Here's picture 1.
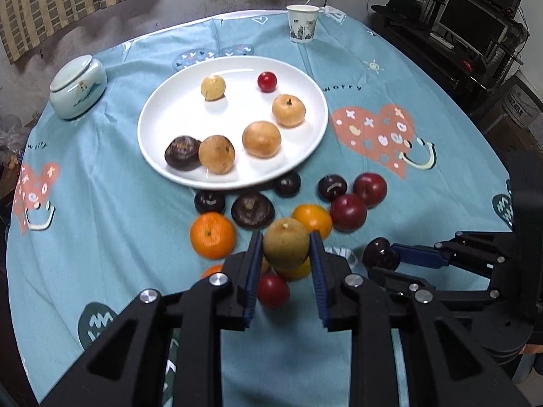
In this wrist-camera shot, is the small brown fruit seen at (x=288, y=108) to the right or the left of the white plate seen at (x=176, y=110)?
Right.

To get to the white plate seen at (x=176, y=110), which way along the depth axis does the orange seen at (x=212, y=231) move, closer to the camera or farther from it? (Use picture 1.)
Farther.

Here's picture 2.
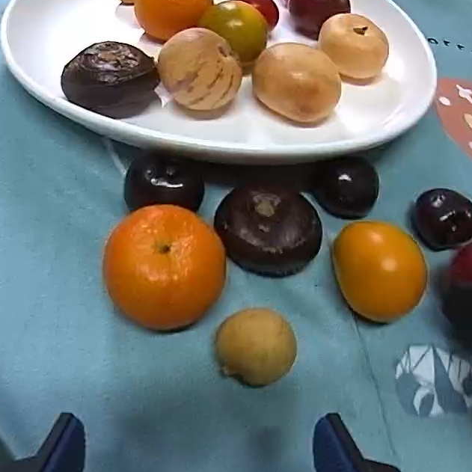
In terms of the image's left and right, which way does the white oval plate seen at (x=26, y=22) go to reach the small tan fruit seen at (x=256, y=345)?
Right.

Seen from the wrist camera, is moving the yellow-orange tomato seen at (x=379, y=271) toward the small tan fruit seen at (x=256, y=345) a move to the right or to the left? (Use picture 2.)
Left.

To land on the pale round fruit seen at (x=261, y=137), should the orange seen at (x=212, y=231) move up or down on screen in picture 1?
Up.

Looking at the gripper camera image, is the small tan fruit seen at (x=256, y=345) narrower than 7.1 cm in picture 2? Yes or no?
Yes.

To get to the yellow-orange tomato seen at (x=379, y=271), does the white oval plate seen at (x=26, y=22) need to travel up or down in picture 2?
Down.

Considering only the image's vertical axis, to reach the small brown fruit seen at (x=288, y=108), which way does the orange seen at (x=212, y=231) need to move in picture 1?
Up.

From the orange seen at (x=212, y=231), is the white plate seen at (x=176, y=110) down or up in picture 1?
Up.

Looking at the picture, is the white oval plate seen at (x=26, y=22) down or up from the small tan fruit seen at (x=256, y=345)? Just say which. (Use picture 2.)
Up.

